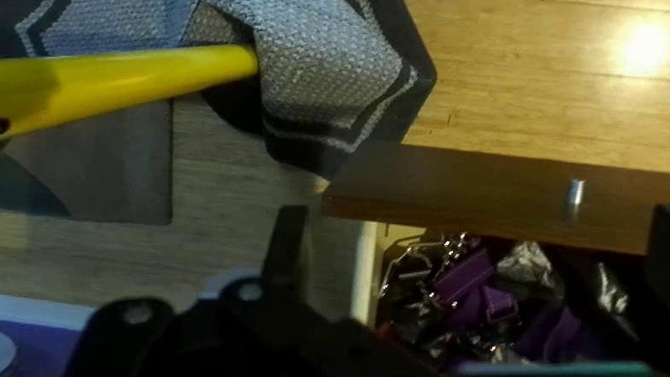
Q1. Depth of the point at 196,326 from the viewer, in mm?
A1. 117 mm.

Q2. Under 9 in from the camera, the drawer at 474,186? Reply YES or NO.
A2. NO.

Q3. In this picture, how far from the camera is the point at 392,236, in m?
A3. 0.609 m.

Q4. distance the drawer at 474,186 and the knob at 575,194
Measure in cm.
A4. 7.7 cm.

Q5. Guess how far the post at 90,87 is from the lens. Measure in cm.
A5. 63.1 cm.

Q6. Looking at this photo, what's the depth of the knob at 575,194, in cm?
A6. 46.4 cm.

